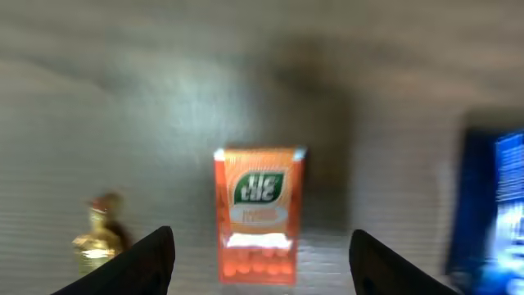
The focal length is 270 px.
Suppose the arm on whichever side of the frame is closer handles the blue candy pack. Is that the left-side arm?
no
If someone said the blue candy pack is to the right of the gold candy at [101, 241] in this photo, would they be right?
yes
